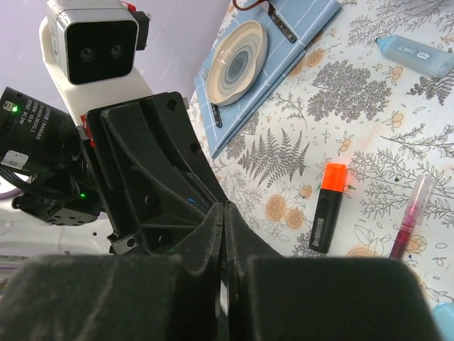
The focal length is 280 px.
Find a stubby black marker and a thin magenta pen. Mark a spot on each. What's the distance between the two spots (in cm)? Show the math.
Stubby black marker: at (330, 197), depth: about 32.1 cm
Thin magenta pen: at (418, 200), depth: about 25.8 cm
Difference across the image: about 6.1 cm
Depth difference = 32.1 - 25.8 = 6.3 cm
Straight-line distance = sqrt(difference across the image^2 + depth difference^2) = sqrt(6.1^2 + 6.3^2) = 8.8 cm
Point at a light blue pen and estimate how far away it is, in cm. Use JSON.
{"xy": [433, 62], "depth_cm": 27.3}
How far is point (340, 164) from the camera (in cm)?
32.2
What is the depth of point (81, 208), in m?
0.27
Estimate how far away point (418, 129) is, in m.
0.28
